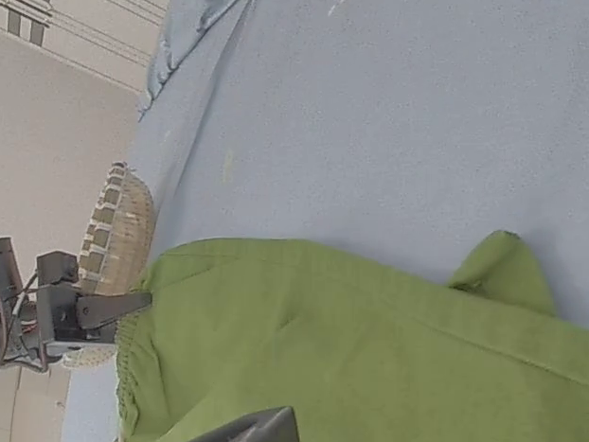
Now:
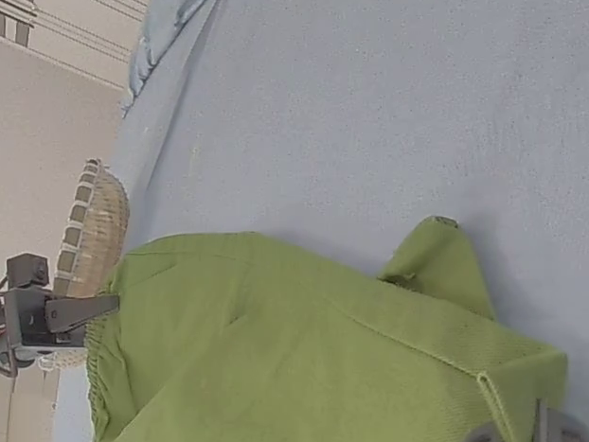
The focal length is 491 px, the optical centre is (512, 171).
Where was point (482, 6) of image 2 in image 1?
[535, 36]
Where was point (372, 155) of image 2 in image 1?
[428, 170]
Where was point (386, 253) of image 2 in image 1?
[453, 263]
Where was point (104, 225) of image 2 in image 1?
[132, 227]
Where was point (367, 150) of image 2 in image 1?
[423, 165]
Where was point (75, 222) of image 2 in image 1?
[102, 224]
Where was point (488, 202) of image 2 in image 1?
[547, 217]
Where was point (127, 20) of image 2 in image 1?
[144, 23]
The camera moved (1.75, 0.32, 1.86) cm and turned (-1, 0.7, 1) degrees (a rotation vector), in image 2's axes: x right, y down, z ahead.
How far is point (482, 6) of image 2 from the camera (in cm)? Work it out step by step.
In image 1: (535, 36)
Lens distortion: small
With the camera's turn undone = (535, 36) rotated by (1, -0.7, -1) degrees = (527, 26)
Disparity in x = 527 - 482 = 45 px
Pixels from centre = 527 - 512 = 15 px
Depth = (focal length · move right - pixels from centre · move ahead) / disparity = (491 · 1.75 - 15 · 1.86) / 45 = (859.25 - 27.9) / 45 = 831.35 / 45 = 18.5 cm
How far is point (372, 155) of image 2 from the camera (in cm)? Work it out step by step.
In image 1: (428, 170)
Lens distortion: small
With the camera's turn undone = (428, 170) rotated by (1, -0.7, -1) degrees = (422, 163)
Disparity in x = 422 - 372 = 50 px
Pixels from centre = 422 - 512 = -90 px
Depth = (focal length · move right - pixels from centre · move ahead) / disparity = (491 · 1.75 - (-90) · 1.86) / 50 = (859.25 - (-167.4)) / 50 = 1026.65 / 50 = 20.5 cm
